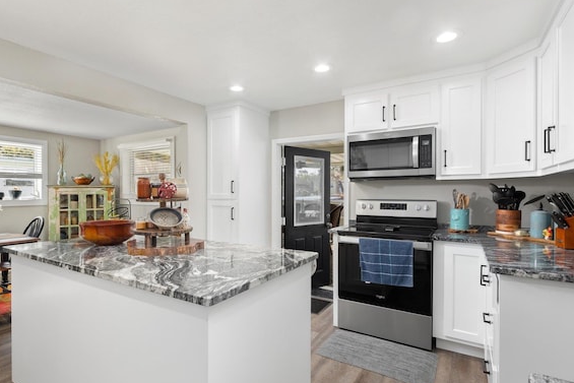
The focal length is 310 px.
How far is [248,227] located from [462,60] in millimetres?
2661

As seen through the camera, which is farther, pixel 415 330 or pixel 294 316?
pixel 415 330

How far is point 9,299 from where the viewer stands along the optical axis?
3550 millimetres

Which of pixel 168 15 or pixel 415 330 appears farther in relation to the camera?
pixel 415 330

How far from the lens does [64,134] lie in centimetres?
561

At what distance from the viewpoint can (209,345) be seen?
108cm

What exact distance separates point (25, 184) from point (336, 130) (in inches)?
210

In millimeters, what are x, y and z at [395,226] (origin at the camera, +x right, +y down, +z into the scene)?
(1054, 336, 3117)

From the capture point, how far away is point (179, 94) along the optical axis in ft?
11.1

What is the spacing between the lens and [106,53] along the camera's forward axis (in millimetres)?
2367

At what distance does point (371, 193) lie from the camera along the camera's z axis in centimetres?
347

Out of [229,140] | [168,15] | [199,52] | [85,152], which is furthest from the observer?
[85,152]

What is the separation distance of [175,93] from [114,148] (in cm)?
336

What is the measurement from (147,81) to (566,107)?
3152 mm

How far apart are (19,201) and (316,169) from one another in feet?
16.2

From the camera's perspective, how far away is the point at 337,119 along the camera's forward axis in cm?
368

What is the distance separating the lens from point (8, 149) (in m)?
5.01

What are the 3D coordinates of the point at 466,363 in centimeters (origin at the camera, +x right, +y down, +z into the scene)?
(136, 130, 246)

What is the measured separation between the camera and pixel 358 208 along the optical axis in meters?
3.36

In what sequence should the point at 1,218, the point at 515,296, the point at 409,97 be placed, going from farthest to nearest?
the point at 1,218
the point at 409,97
the point at 515,296

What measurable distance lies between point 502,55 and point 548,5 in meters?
0.65

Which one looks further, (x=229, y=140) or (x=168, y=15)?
(x=229, y=140)

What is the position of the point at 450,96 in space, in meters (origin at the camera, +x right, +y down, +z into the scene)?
(1.42, -0.83, 2.81)
